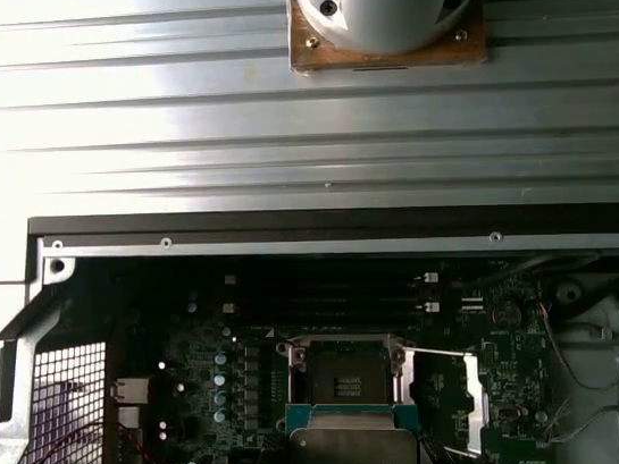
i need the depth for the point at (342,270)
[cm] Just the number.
33.4
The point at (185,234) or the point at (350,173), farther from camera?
point at (350,173)
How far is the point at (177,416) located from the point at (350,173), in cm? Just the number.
22.9
